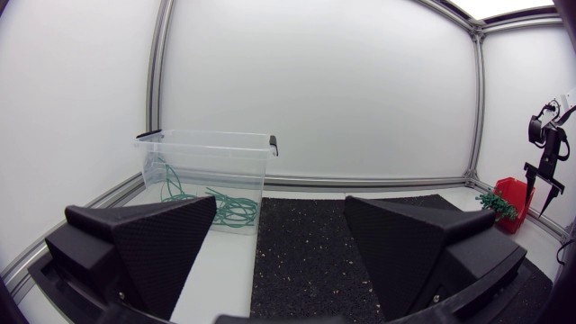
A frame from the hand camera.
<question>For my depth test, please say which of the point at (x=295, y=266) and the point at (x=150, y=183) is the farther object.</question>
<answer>point at (x=150, y=183)</answer>
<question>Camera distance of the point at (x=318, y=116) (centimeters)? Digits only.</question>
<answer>61.8</answer>
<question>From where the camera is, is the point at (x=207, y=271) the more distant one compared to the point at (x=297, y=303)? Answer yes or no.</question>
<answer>Yes</answer>
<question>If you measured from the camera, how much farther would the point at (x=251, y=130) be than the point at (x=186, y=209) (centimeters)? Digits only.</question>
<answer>54.8</answer>
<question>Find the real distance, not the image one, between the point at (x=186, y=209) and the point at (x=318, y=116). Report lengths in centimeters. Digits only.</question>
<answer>57.9</answer>
